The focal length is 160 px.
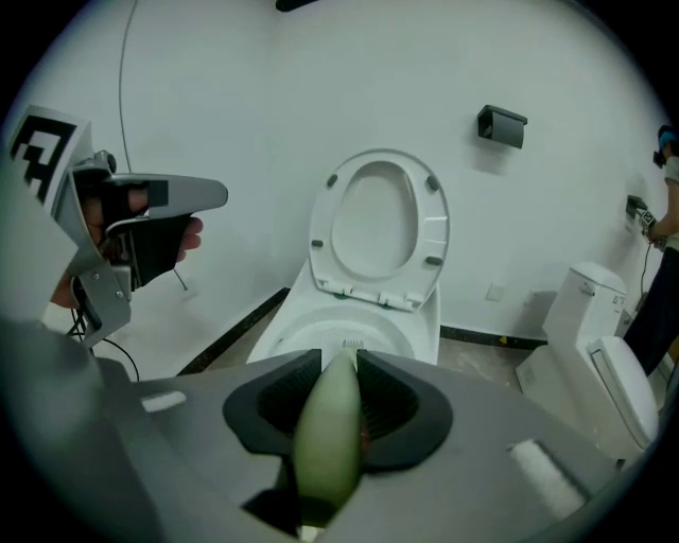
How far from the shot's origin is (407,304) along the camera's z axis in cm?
38.5

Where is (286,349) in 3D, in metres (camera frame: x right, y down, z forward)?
(-0.137, 0.204, 0.383)

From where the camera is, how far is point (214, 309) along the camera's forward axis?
2.123ft

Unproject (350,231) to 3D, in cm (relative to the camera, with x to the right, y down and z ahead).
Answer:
(3.1, -11.0, 43.7)

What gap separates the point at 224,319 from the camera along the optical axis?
705 mm

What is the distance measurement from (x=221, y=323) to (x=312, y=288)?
588mm

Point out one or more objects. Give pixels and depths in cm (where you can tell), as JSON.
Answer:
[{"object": "handle", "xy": [328, 434]}, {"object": "bowl", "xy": [341, 331], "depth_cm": 45.5}]

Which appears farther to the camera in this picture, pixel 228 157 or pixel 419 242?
pixel 228 157

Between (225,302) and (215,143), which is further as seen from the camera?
(225,302)

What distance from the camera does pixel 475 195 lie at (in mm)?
490

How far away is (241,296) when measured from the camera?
0.800 metres

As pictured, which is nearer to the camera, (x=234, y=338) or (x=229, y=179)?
(x=229, y=179)

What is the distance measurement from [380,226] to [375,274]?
12.8 centimetres

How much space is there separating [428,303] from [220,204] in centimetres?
44.5

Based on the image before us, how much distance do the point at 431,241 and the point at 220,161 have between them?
0.863m

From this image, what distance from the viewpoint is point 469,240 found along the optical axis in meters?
0.565

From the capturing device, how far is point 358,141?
0.583 m

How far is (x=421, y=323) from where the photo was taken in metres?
0.365
